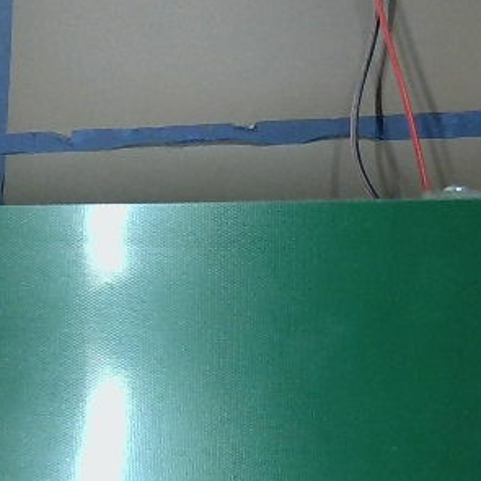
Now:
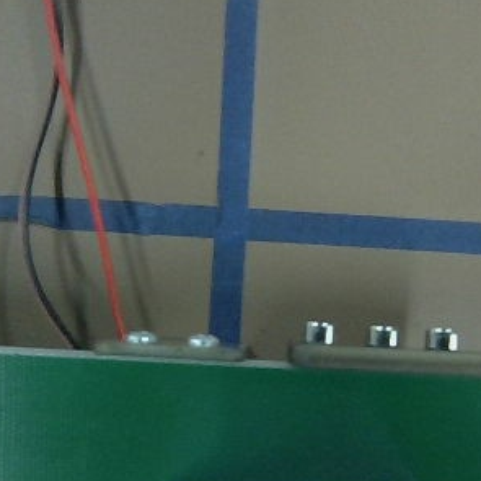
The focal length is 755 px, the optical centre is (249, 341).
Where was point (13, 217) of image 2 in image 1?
[345, 134]
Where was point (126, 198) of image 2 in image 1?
[433, 110]
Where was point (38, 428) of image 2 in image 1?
[382, 255]
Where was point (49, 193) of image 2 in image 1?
[372, 112]
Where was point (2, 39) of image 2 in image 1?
out of view
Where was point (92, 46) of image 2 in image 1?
out of view
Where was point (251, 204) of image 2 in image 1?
out of view
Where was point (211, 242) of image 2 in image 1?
out of view
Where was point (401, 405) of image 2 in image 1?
out of view
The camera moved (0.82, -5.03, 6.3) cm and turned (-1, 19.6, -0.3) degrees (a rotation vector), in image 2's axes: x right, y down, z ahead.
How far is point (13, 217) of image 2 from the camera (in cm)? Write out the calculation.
Match in image 1: (345, 134)
Lens distortion: small
Corrected for the turn = (345, 134) rotated by (1, -19.6, 0.3) degrees = (85, 116)
Shift in y = 116 - 217 = -101 px
Pixels from centre = 116 - 341 = -225 px
Depth = (focal length × move down - pixels from centre × move ahead) / shift = (755 × (-5.03) - (-225) × 6.3) / (-101) = (-3797.65 - (-1417.5)) / (-101) = -2380.15 / (-101) = 23.6 cm
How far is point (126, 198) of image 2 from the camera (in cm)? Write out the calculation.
Match in image 1: (433, 110)
Lens distortion: small
Corrected for the turn = (433, 110) rotated by (1, -19.6, 0.3) degrees = (172, 101)
Shift in y = 101 - 198 = -97 px
Pixels from centre = 101 - 341 = -240 px
Depth = (focal length × move down - pixels from centre × move ahead) / shift = (755 × (-5.03) - (-240) × 6.3) / (-97) = (-3797.65 - (-1512)) / (-97) = -2285.65 / (-97) = 23.6 cm
